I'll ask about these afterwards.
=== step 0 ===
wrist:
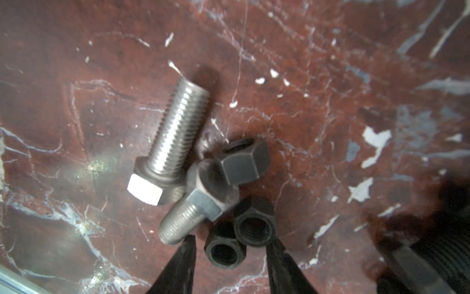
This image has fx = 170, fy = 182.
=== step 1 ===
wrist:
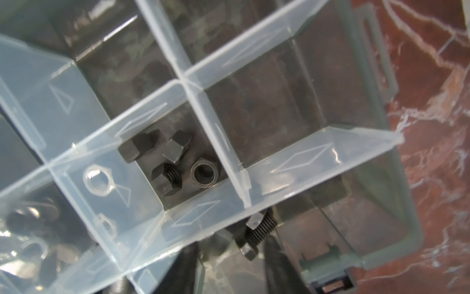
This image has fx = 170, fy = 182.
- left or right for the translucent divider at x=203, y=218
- left
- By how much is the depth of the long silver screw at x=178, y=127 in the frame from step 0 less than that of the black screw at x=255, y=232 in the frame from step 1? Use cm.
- 5.9 cm
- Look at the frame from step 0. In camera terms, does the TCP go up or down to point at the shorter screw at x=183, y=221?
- up
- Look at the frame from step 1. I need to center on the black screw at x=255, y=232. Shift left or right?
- right
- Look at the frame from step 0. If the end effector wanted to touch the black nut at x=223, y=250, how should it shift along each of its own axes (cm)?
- left: 0.4 cm, then down: 0.2 cm, then back: 0.4 cm
